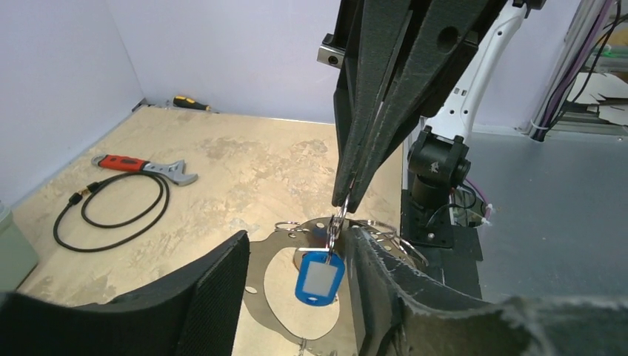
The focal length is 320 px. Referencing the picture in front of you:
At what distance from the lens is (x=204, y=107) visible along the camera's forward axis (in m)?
0.890

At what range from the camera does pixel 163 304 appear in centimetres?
6.5

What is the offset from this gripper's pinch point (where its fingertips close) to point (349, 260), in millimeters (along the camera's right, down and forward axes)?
(23, 14, 3)

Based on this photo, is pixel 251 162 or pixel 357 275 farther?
pixel 251 162

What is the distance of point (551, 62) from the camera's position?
63.7cm

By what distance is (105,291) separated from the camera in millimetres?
460

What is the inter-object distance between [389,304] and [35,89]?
0.834m

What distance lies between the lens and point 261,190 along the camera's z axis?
0.613 m

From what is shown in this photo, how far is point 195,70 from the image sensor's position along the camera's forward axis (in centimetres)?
83.5

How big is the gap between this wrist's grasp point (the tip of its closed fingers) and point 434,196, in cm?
42.2

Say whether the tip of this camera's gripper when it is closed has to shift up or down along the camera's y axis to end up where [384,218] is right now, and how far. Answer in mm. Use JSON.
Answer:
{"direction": "down", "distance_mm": 41}

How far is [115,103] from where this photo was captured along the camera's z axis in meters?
0.827

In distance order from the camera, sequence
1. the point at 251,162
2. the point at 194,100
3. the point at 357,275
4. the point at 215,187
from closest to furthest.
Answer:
1. the point at 357,275
2. the point at 215,187
3. the point at 251,162
4. the point at 194,100

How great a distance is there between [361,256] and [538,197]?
1.950 ft

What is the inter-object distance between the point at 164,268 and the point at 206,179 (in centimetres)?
20.5

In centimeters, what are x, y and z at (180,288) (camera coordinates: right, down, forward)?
(-3.4, 2.6, 7.8)

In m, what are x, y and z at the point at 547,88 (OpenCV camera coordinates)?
(0.478, -0.193, 0.658)

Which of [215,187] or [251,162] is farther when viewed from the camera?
[251,162]

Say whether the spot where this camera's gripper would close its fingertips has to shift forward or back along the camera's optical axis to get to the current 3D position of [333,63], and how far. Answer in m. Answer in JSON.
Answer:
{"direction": "forward", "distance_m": 0.040}

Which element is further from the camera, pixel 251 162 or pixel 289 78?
pixel 289 78

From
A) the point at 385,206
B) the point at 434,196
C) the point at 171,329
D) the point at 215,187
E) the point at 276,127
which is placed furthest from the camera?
the point at 276,127

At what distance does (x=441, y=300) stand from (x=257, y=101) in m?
0.843

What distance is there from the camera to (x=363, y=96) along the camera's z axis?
0.430 feet

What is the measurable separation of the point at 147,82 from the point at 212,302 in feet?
3.211

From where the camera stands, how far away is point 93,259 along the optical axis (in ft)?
1.642

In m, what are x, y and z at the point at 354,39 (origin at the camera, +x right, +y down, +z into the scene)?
(0.017, -0.068, 0.154)

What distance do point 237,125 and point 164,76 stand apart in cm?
28.1
